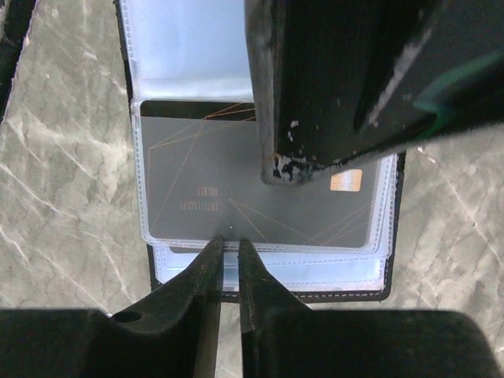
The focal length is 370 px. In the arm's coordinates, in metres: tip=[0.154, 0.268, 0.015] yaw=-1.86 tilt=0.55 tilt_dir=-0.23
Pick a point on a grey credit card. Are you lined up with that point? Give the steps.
Grey credit card: pixel (211, 199)
Going straight down, the gripper lands at: (231, 239)
Gap right in the image ≈ -0.006 m
Gap up in the image ≈ 0.021 m
Image right, in the arm's axes = (cos(yaw), sin(yaw)) = (cos(-1.86), sin(-1.86)) = (-0.285, -0.958)
Image up, in the arm's axes = (-sin(yaw), cos(yaw)) = (0.958, -0.285)
Move = gap right · image right + gap up · image up = -0.006 · (-0.285, -0.958) + 0.021 · (0.958, -0.285) = (0.022, 0.000) m
Target = tip + move = (0.154, 0.268) + (0.022, 0.000) = (0.176, 0.268) m
Distance to move = √(0.022² + 0.000²) = 0.022 m
Lined up (within 0.02 m)? 0.022 ≥ 0.02, so no
